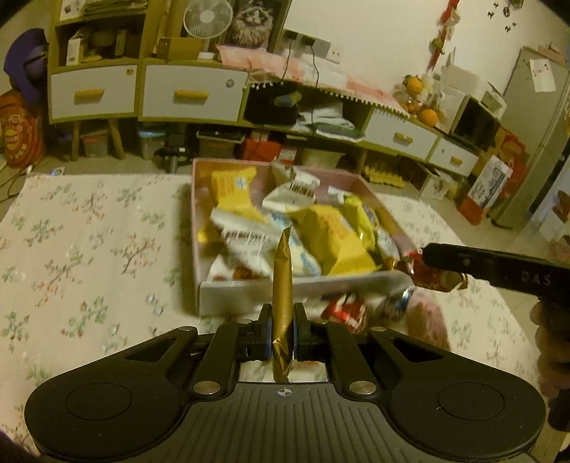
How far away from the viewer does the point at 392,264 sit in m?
0.280

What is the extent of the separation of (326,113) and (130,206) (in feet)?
3.120

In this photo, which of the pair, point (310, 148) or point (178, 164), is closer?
point (178, 164)

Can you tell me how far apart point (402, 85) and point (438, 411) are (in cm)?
156.0

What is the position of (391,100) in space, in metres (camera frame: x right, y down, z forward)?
(0.481, -0.662, 1.014)

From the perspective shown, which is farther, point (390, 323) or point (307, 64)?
point (307, 64)

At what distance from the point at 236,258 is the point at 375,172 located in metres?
1.288

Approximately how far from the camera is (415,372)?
0.061 meters

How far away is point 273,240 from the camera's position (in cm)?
24.1

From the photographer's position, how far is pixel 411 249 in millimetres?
302

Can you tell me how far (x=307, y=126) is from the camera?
0.985 metres

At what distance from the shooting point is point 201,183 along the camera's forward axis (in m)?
0.315

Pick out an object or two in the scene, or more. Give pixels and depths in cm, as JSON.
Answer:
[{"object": "flowered cloth", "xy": [89, 232], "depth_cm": 23.7}, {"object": "long low cabinet", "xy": [192, 94], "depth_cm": 76.9}, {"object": "gold packet", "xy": [281, 281], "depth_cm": 13.6}]

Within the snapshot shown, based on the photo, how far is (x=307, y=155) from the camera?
3.666ft

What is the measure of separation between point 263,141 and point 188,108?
0.330 meters

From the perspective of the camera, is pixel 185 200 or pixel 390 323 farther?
pixel 185 200

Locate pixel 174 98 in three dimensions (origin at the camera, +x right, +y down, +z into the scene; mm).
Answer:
(-387, -511, 759)

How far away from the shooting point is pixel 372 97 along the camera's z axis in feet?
3.152
